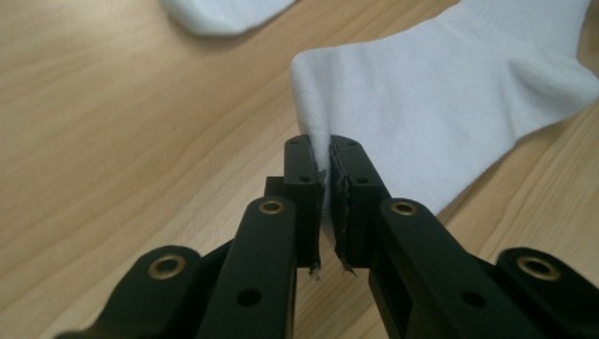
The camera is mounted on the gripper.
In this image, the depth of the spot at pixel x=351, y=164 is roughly 9 cm.
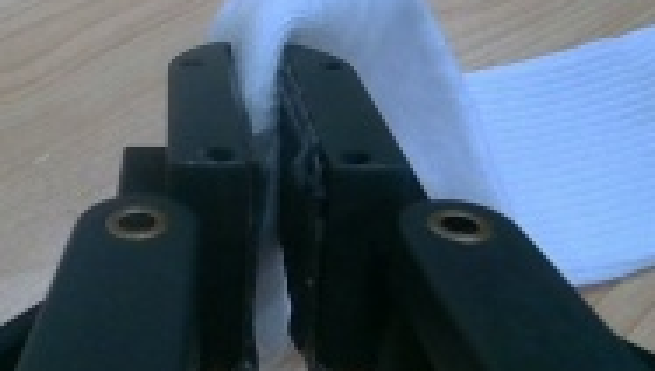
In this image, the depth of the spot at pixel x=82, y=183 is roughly 20 cm.
